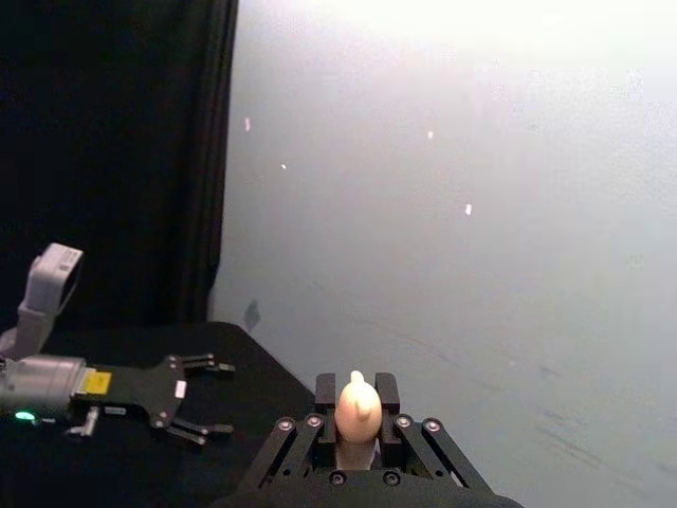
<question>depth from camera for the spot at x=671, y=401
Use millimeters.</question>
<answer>About 334 mm from the camera.</answer>
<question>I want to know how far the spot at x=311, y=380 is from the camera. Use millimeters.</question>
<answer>About 730 mm.</answer>
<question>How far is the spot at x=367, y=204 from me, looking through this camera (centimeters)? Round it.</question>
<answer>The spot at x=367, y=204 sits about 62 cm away.</answer>
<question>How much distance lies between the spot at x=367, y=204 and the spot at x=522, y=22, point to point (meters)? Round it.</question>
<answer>I'd say 0.29 m.</answer>
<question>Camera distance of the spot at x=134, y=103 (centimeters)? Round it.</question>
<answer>Close to 89 cm.</answer>
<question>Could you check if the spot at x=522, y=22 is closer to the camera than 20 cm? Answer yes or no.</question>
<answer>no</answer>
